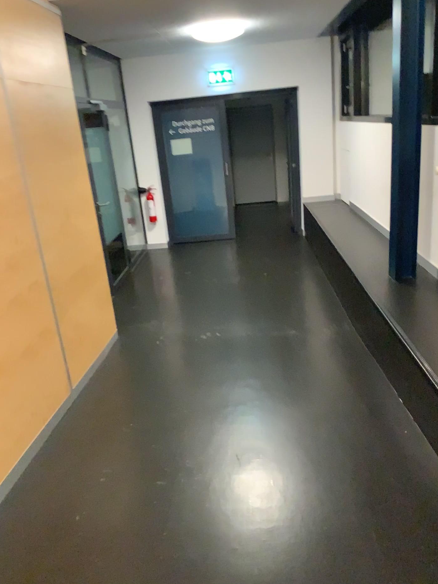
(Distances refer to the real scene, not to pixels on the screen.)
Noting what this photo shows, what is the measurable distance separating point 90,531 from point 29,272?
1.38 m

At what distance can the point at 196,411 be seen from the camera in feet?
9.88

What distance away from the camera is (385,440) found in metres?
2.52

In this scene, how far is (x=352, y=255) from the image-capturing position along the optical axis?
14.9 ft

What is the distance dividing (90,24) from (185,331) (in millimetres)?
2673

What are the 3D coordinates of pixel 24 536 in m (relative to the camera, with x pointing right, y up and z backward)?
(-0.80, -1.01, -2.07)

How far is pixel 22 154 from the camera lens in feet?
9.08

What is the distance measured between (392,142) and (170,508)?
2.76 metres

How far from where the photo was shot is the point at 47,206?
3117 millimetres

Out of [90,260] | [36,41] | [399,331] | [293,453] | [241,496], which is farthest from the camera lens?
[90,260]

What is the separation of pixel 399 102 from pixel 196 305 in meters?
2.60

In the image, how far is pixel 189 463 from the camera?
97.8 inches

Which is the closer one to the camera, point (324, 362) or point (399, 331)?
point (399, 331)

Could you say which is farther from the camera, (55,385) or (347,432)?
(55,385)

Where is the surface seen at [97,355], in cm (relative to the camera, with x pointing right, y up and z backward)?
(-95, -49, -391)

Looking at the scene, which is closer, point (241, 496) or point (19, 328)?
point (241, 496)

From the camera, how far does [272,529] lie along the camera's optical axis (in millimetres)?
1988

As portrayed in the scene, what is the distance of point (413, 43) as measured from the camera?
3.23 m

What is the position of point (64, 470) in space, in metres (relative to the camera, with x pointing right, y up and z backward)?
(-0.77, -0.89, -2.50)

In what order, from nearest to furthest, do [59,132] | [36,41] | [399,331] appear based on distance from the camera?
[399,331] → [36,41] → [59,132]

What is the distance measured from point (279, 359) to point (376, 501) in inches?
63.4

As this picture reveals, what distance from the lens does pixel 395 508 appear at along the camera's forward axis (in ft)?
6.68

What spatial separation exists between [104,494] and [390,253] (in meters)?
2.60
